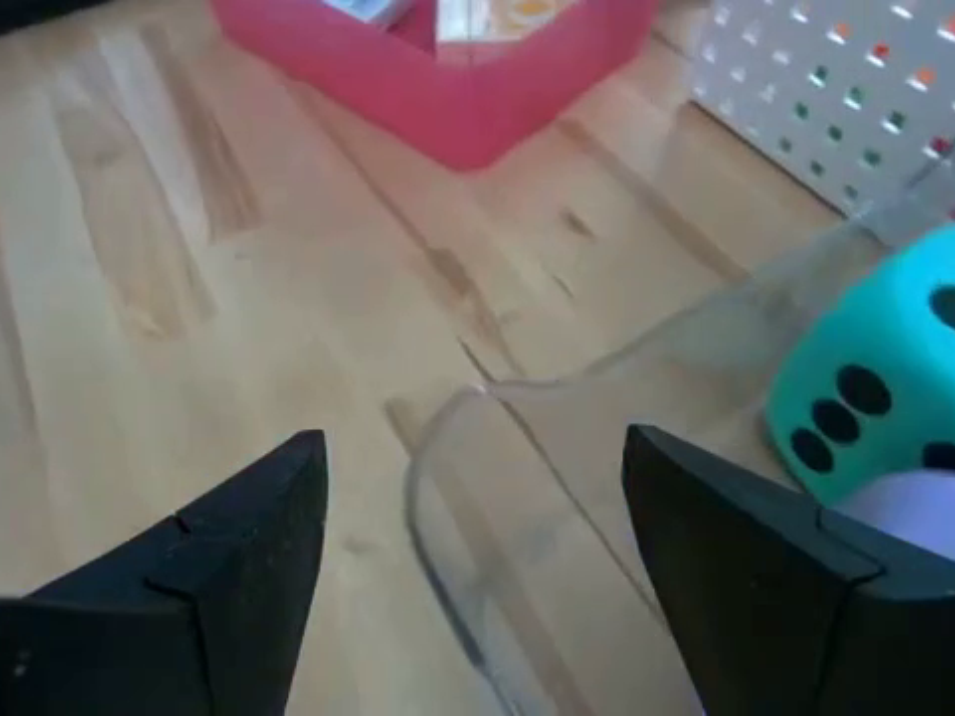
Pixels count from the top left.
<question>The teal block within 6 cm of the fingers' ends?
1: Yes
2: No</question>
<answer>2: No</answer>
